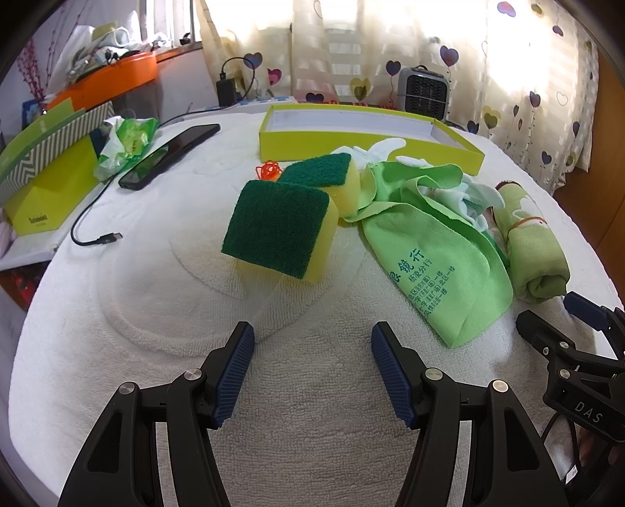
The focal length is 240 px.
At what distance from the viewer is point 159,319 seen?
4.80 inches

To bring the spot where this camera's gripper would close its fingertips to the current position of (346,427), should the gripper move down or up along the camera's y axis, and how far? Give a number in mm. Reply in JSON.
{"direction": "down", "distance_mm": 38}

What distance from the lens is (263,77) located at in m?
0.440

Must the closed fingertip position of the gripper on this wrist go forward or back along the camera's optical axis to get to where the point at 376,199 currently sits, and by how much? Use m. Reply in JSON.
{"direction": "forward", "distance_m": 0.030}

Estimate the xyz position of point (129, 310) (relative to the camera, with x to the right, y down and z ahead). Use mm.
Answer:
(-121, 30, 124)

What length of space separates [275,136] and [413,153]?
151mm

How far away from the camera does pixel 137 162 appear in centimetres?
27.5

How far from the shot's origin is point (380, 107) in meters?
0.517

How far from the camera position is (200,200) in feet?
0.653

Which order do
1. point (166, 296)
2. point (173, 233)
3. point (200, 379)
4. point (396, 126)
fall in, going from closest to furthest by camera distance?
point (200, 379) < point (166, 296) < point (173, 233) < point (396, 126)

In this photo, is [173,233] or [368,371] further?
[173,233]

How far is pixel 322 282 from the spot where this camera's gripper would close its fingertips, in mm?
27

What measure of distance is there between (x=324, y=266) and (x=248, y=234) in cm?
4.8

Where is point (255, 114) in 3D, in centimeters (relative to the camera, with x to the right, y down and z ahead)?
(-11.0, -29.4, 39.3)

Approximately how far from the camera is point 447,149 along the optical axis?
0.732 feet

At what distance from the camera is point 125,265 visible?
0.148 m

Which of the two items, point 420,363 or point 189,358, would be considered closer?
point 420,363

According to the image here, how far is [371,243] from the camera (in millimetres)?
156

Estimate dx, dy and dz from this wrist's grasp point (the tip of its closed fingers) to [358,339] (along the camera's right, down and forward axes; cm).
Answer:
(2.4, 0.4, -1.2)

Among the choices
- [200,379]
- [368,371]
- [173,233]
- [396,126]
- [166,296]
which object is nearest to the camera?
[200,379]

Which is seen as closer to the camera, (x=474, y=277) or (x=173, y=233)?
(x=474, y=277)

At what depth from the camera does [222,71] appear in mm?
378

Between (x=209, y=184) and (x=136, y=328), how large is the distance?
0.156 meters

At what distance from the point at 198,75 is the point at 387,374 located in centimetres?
70.1

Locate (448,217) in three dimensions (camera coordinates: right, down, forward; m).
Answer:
(0.084, -0.029, 0.128)

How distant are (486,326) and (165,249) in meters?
0.229

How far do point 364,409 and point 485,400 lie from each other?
0.055 metres
